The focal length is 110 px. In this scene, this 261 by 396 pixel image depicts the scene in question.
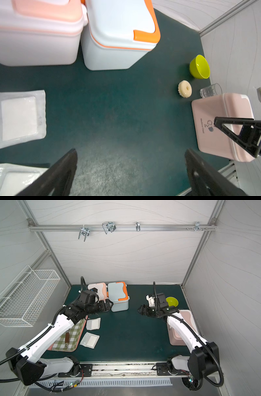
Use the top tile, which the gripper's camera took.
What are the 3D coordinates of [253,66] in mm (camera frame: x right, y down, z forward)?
(591, -139, 520)

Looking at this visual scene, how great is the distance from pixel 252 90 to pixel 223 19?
393 mm

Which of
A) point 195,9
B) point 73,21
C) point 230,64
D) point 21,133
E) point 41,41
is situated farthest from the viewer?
point 230,64

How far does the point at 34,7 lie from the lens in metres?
0.130

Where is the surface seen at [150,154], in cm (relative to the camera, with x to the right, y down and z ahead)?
(6.3, 16.7, 35.3)

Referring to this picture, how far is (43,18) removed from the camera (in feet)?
0.450

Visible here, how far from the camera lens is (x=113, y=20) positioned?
7.32 inches

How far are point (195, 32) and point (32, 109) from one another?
85.0cm

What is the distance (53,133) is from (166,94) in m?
0.377

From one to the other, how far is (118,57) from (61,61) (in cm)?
13.1

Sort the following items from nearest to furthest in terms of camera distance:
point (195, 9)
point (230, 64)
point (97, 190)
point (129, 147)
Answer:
point (97, 190) < point (129, 147) < point (195, 9) < point (230, 64)

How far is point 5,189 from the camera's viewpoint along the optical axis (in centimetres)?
19.7

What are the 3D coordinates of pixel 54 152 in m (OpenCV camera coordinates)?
(-0.164, 0.110, 0.240)

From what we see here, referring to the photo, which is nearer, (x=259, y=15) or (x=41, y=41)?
(x=41, y=41)

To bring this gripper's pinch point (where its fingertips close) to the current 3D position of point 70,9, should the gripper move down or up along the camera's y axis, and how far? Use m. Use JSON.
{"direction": "up", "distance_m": 0.166}

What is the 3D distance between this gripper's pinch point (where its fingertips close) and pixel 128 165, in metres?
0.250

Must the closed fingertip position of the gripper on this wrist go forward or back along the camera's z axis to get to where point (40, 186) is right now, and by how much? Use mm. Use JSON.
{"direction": "back", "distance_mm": 35}

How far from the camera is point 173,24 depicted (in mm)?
565

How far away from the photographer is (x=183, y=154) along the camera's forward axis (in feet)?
1.381

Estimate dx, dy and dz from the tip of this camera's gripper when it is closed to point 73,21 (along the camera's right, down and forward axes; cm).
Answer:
(-8.3, -15.2, 5.9)

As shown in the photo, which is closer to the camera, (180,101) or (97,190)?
(97,190)

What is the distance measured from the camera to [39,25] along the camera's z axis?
0.146 metres

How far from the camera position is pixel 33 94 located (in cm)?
23.7

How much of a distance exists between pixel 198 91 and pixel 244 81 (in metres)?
0.239

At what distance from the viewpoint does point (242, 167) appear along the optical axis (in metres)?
0.557

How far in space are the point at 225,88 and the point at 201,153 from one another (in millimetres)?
384
